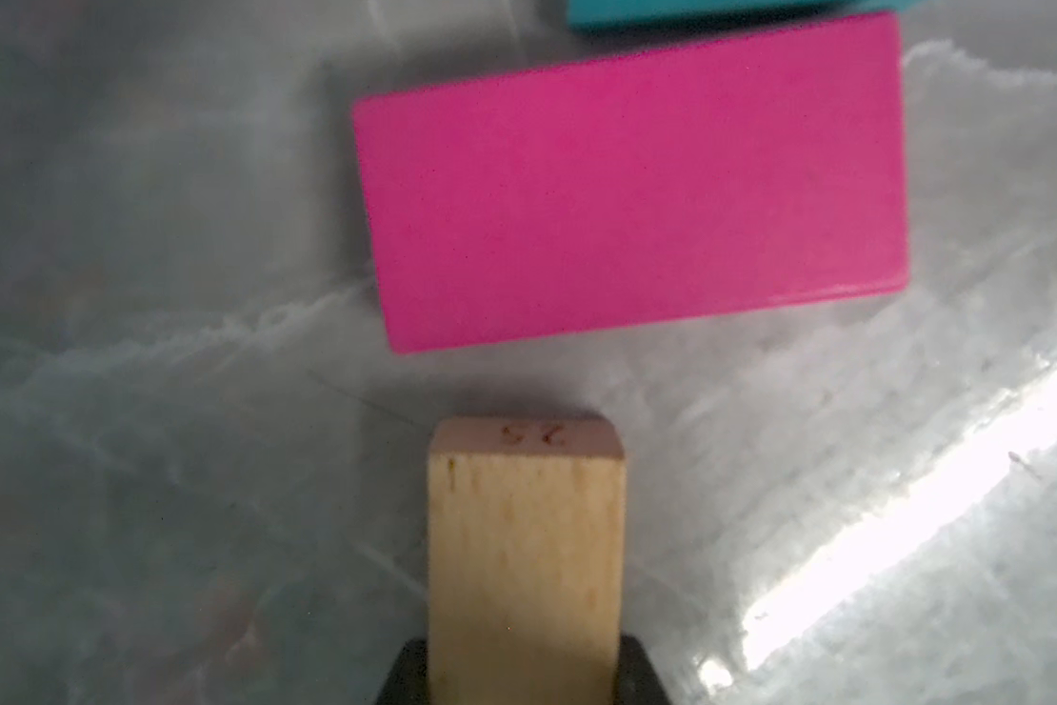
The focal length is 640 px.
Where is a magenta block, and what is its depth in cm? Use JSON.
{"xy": [677, 182], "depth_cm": 7.2}
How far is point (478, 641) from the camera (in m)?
0.080
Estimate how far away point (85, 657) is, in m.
0.105
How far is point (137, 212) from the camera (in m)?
0.093
